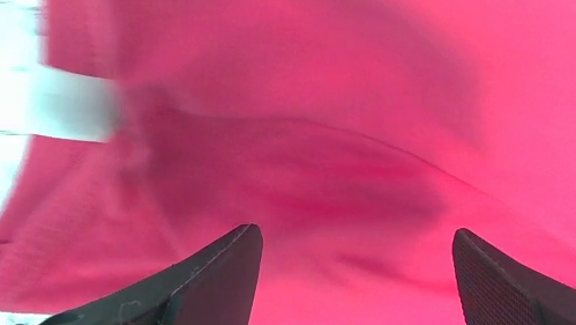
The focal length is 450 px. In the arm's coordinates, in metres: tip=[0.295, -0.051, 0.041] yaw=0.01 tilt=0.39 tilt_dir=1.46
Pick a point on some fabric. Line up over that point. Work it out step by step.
Fabric: at (369, 80)
Going straight down, the gripper lands at: (350, 197)
Offset right in the picture ≈ 0.006 m
Offset up in the picture ≈ 0.045 m
Picture right, in the arm's axes = (cos(yaw), sin(yaw)) = (cos(0.01), sin(0.01)) = (1.000, 0.010)
Picture up, in the arm's axes = (-sin(yaw), cos(yaw)) = (-0.010, 1.000)
Move = offset right × picture right + offset up × picture up = 0.006 × (1.000, 0.010) + 0.045 × (-0.010, 1.000) = (0.006, 0.045) m
Goal = tip + move = (0.295, -0.051) + (0.006, 0.045) = (0.301, -0.006) m
Length of the move = √(0.006² + 0.045²) = 0.045 m
Lined up already (within 0.02 m)? 0.045 ≥ 0.02, so no
